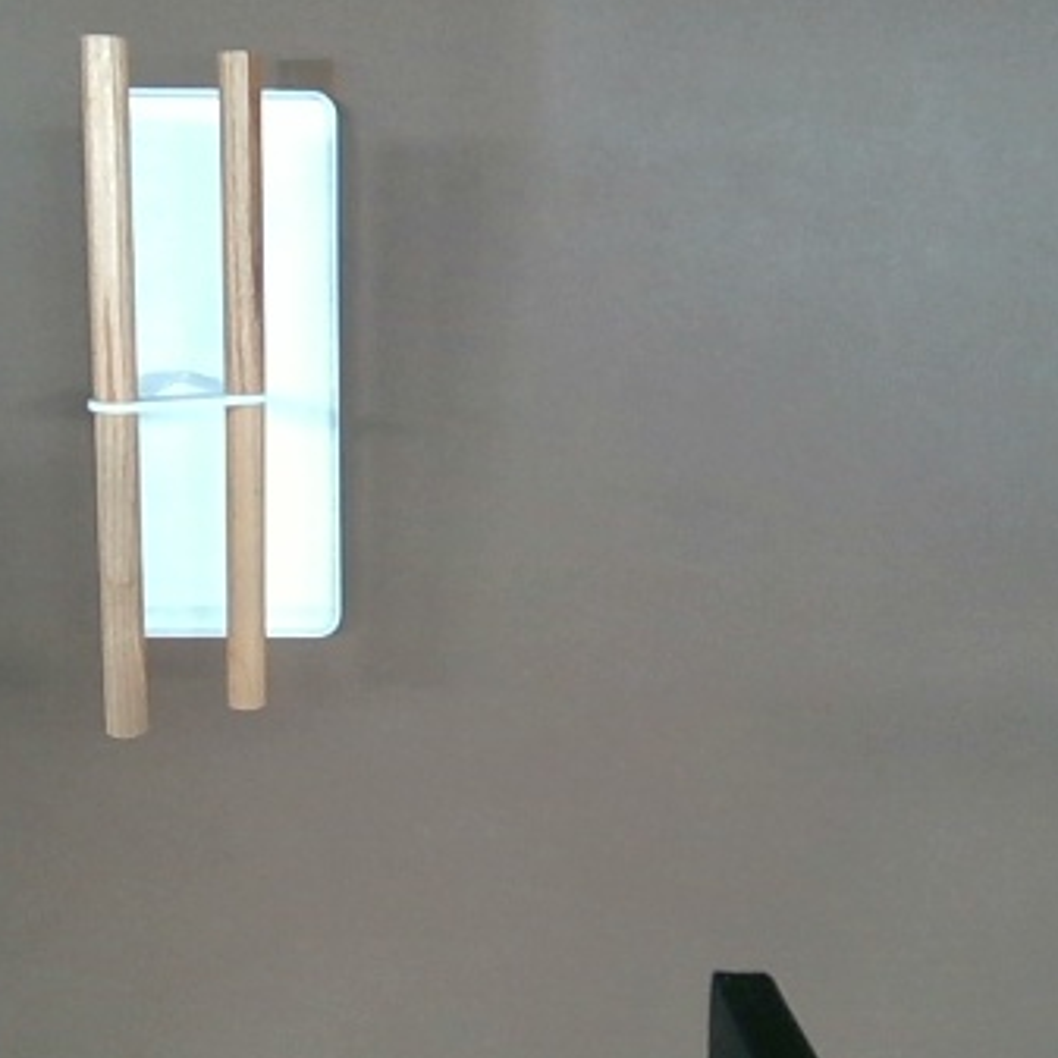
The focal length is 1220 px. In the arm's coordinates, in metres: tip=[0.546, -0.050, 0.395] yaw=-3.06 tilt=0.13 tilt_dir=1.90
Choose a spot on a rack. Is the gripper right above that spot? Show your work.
Rack: pixel (302, 340)
Spot straight below the gripper: (382, 495)
Gap right in the picture ≈ -0.031 m
Gap up in the picture ≈ 0.071 m
Picture right, in the arm's axes = (cos(yaw), sin(yaw)) = (cos(-3.06), sin(-3.06)) = (-0.997, -0.082)
Picture up, in the arm's axes = (-sin(yaw), cos(yaw)) = (0.082, -0.997)
Move = gap right · picture right + gap up · picture up = -0.031 · (-0.997, -0.082) + 0.071 · (0.082, -0.997) = (0.037, -0.068) m
Goal = tip + move = (0.546, -0.050) + (0.037, -0.068) = (0.583, -0.118) m
Length of the move = √(0.037² + (-0.068)²) = 0.077 m
Lined up (within 0.02 m)? 0.077 ≥ 0.02, so no
